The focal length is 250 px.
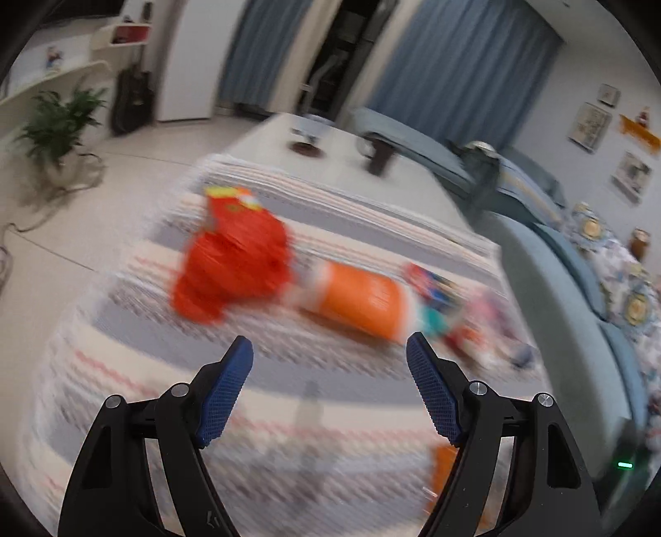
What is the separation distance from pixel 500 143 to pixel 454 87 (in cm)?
74.9

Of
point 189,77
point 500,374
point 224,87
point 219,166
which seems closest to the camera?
point 500,374

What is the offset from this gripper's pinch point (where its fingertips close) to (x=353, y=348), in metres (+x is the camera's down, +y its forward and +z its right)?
(0.040, 0.114, 0.024)

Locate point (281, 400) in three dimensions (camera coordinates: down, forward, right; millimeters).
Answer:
(102, 184, -39)

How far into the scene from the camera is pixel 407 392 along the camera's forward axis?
8.94 inches

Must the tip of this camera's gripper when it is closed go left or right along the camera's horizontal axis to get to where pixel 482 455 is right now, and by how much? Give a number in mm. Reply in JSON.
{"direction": "right", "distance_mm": 40}

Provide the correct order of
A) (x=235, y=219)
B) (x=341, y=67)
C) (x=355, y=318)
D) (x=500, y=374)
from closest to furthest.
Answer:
(x=235, y=219), (x=355, y=318), (x=500, y=374), (x=341, y=67)

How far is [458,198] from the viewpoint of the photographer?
4.098 feet

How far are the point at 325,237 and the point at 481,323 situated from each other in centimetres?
24.6

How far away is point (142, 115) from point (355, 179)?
1778 mm

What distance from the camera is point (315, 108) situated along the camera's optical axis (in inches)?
105.26

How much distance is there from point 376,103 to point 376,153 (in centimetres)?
161.9

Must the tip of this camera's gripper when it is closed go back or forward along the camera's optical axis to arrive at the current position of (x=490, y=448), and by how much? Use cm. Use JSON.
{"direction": "back", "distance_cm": 8.5}

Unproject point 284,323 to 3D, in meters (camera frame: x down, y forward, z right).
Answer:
(0.048, 0.237, -0.043)

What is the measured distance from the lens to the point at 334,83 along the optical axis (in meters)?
2.414

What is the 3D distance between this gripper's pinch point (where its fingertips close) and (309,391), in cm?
9.5

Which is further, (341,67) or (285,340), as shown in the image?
(341,67)

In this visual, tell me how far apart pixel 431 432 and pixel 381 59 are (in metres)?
2.321

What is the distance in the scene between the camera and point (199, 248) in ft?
0.595

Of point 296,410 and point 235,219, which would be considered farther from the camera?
point 235,219

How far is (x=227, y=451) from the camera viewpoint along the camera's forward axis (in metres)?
0.139

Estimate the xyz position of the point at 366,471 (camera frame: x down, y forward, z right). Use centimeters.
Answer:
(16.1, 15.9, 2.9)

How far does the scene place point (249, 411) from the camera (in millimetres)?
167

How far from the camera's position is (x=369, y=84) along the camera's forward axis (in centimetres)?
165.9

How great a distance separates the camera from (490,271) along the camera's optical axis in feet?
1.661

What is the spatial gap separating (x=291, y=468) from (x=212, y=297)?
153mm

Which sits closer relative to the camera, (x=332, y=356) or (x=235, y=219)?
(x=235, y=219)
